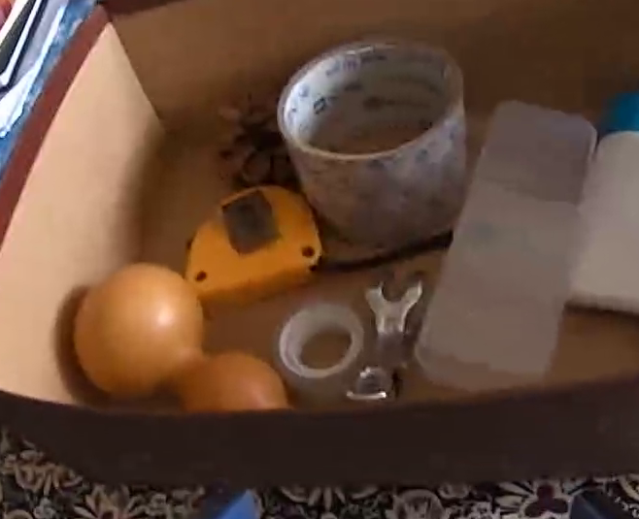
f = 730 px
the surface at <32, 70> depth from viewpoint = 52.9 cm
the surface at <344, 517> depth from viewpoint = 26.1 cm
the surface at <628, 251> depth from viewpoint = 27.7 cm
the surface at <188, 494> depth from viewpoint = 28.1 cm
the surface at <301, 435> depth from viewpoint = 20.3 cm
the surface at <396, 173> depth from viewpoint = 28.7 cm
